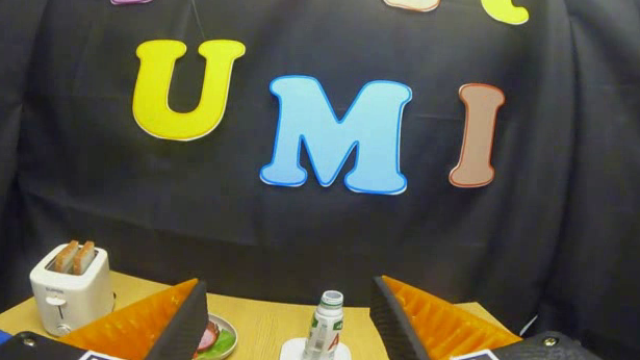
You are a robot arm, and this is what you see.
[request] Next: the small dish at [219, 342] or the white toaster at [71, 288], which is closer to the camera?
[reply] white toaster
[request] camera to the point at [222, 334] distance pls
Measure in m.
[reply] 0.611
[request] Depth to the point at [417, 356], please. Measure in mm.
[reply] 89
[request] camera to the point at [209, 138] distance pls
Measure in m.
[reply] 0.792
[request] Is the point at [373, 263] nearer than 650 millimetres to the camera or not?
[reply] No
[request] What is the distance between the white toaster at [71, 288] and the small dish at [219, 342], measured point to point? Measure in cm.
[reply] 30.3
